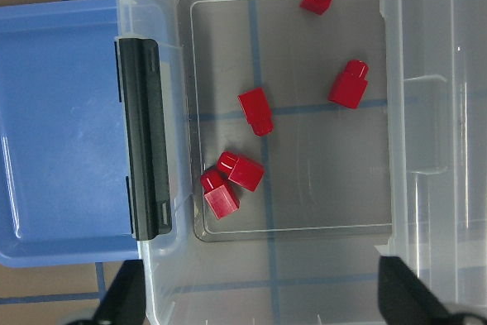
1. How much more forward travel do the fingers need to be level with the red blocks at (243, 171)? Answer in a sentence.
Along the gripper's pointing direction, the red blocks at (243, 171) lies ahead of the fingertips by 31.0 centimeters.
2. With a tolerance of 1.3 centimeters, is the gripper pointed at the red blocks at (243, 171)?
no
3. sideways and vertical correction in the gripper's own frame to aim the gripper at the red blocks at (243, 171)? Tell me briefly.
You'd move 0.4 centimeters right and 2.9 centimeters down.
